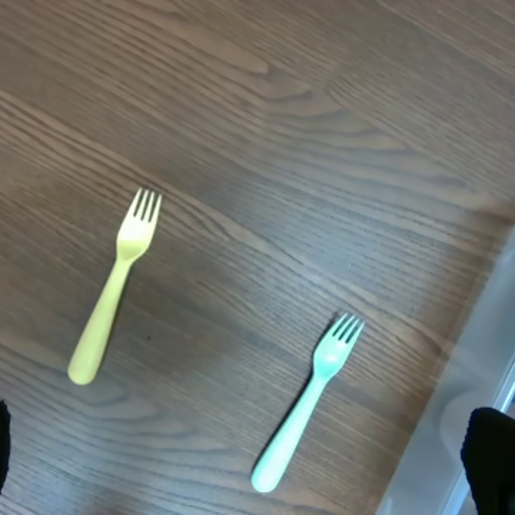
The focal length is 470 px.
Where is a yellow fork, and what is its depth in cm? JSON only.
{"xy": [139, 226], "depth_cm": 36.2}
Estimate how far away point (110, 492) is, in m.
0.371
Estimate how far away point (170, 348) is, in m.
0.371
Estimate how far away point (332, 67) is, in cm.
37.3
